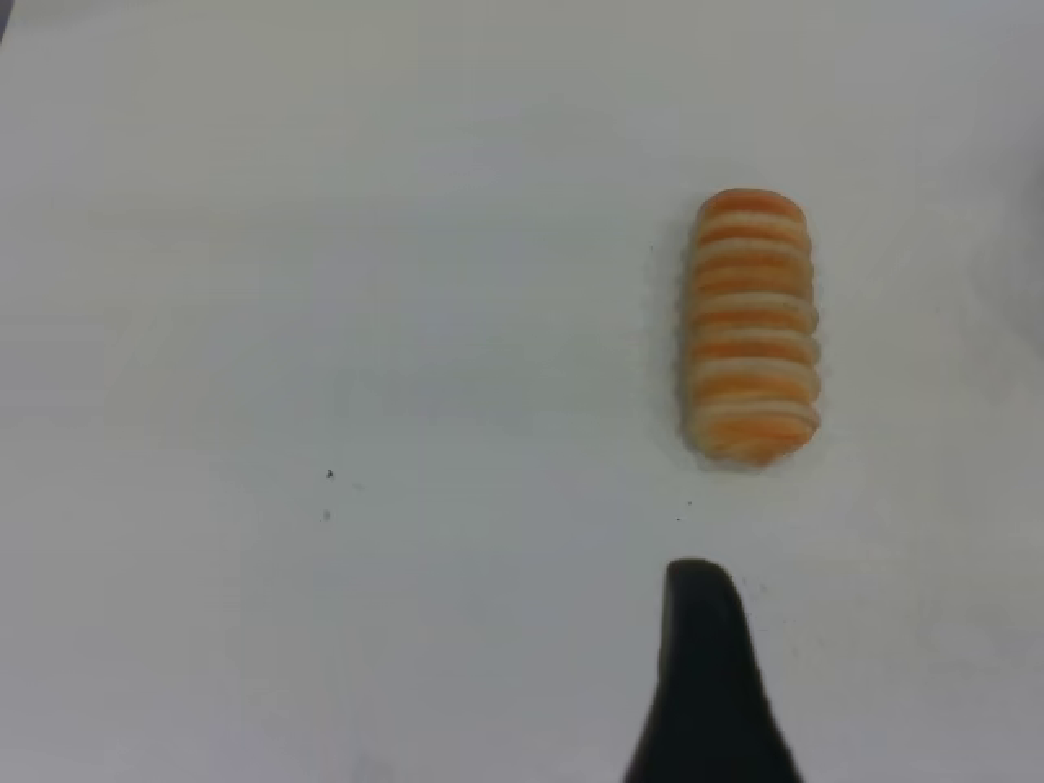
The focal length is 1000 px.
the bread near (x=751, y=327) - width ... 6 centimeters
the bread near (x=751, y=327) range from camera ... 47 centimeters
